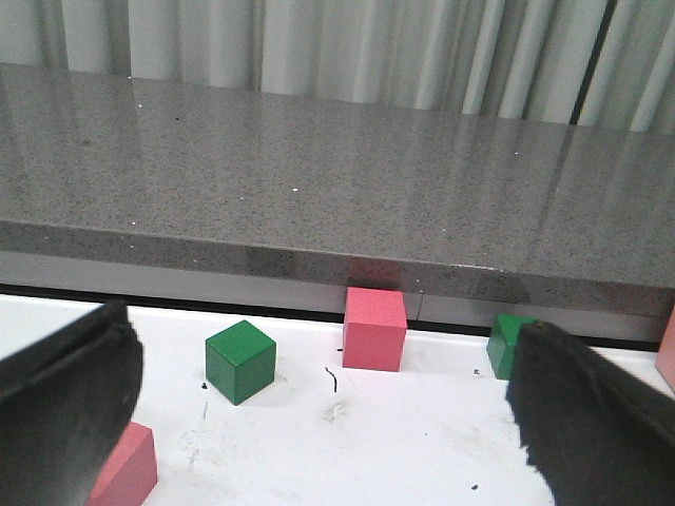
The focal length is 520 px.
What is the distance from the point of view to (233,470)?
1.380 ft

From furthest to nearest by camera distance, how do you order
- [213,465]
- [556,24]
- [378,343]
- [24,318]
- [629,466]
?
[556,24] → [24,318] → [378,343] → [213,465] → [629,466]

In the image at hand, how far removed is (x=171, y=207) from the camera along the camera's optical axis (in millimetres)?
604

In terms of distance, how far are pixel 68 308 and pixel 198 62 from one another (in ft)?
2.244

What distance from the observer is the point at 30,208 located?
57.1 centimetres

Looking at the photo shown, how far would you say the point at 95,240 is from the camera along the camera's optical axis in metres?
0.553

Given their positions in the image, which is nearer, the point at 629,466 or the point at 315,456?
the point at 629,466

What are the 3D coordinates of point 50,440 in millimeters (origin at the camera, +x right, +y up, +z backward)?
(-41, -30, -73)

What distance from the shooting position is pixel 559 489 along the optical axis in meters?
0.088

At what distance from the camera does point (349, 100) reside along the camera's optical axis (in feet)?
3.660

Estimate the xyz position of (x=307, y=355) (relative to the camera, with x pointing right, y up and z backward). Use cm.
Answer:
(-3.2, -13.2, -54.3)

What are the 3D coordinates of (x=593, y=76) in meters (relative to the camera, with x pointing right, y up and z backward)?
(0.529, 0.318, -1.082)

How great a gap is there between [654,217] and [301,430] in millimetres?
564

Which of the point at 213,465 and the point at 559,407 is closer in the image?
the point at 559,407

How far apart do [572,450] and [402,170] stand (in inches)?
27.88

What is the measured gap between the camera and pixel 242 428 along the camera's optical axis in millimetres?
456

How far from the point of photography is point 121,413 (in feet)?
0.302

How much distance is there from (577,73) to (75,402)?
1184mm

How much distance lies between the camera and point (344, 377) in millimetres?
521

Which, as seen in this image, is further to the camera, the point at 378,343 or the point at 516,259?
the point at 516,259

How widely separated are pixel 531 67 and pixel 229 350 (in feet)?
2.972

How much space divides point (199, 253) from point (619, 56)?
96.4 centimetres

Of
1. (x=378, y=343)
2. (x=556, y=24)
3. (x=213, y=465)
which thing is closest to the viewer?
(x=213, y=465)
